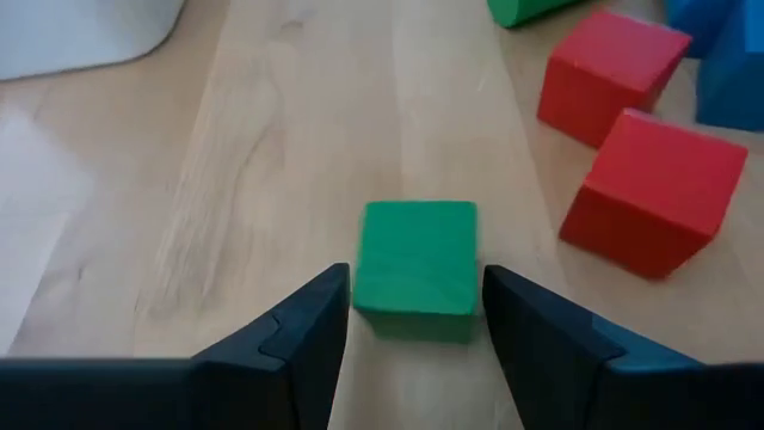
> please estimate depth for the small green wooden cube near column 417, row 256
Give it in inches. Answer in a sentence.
The small green wooden cube near column 417, row 256 has a depth from the camera of 3.7 inches.
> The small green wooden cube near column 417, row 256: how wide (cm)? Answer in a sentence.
From the image, the width of the small green wooden cube near column 417, row 256 is estimated at 2.9 centimetres.
